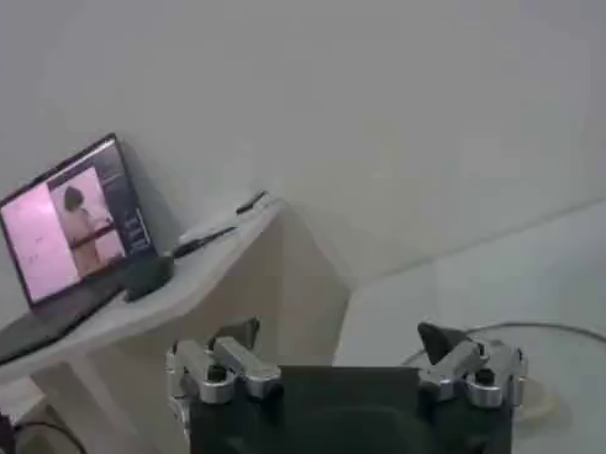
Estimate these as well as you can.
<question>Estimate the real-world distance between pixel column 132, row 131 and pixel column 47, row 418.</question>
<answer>About 27.6 inches, straight-line.</answer>
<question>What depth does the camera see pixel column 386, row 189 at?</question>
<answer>Estimated at 26.3 inches.</answer>
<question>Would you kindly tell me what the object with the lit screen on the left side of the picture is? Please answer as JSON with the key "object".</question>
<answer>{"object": "laptop"}</answer>
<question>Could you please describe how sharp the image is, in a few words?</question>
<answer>Rather blurry and soft</answer>
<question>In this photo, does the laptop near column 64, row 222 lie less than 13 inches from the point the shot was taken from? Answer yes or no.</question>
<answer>no</answer>
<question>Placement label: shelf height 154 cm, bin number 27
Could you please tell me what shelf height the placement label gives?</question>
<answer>The label gives a shelf height of 154 cm.</answer>
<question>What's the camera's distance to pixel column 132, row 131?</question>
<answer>Estimated at 29.6 inches.</answer>
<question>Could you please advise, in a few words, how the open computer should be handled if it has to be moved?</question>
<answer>Close gently, lift by the base</answer>
